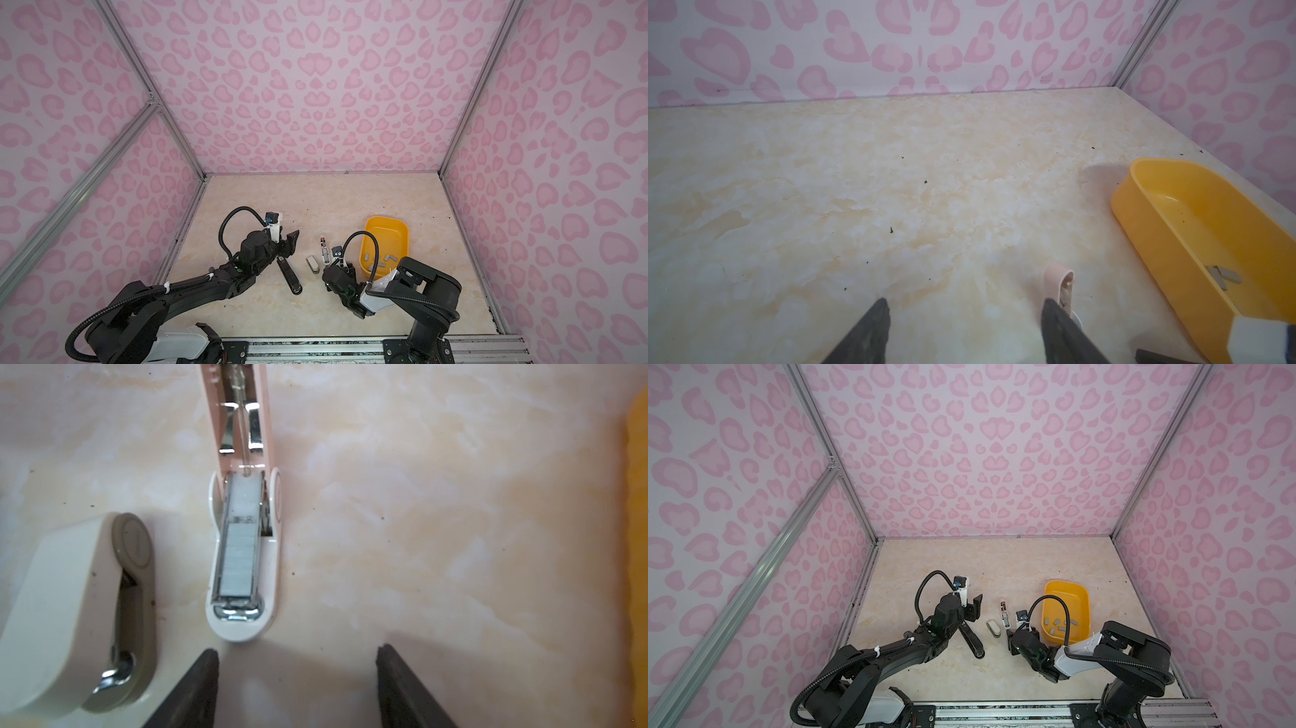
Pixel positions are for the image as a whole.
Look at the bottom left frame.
* **jaw tip to the closed beige stapler at x=76, y=625 distance:** 6.7 cm
* **pre-approach TCP alignment for the pink stapler at x=237, y=469:** Left 2.3 cm and up 5.0 cm
* **remaining TCP advance to the pink stapler at x=237, y=469:** 4.8 cm
